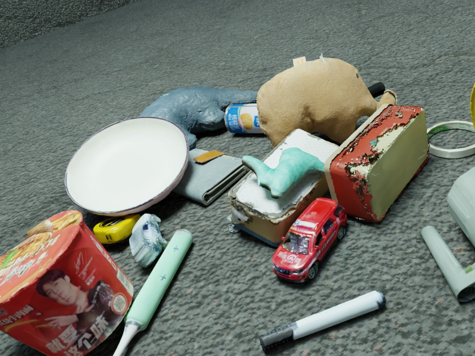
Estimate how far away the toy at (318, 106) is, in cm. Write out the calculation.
Endpoints: (256, 100), (397, 100)
Actual size ≈ 21.9 cm
Size in the image = 397 - 256 = 141 px
Focal length ≈ 450 px
Distance = focal length · actual size / size in the image = 450 · 21.9 / 141 = 69.9 cm
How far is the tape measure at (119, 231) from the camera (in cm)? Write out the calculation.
Endpoints: (93, 227), (138, 220)
Actual size ≈ 6.4 cm
Size in the image = √((138 - 93)² + (227 - 220)²) = 46 px
Distance = focal length · actual size / size in the image = 450 · 6.4 / 46 = 62.6 cm
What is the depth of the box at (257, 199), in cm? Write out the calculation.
Endpoints: (318, 136), (231, 232)
Actual size ≈ 17.3 cm
Size in the image = √((318 - 231)² + (232 - 136)²) = 130 px
Distance = focal length · actual size / size in the image = 450 · 17.3 / 130 = 59.9 cm
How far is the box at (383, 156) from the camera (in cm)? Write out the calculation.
Endpoints: (424, 109), (345, 210)
Actual size ≈ 16.6 cm
Size in the image = √((424 - 345)² + (210 - 109)²) = 128 px
Distance = focal length · actual size / size in the image = 450 · 16.6 / 128 = 58.4 cm
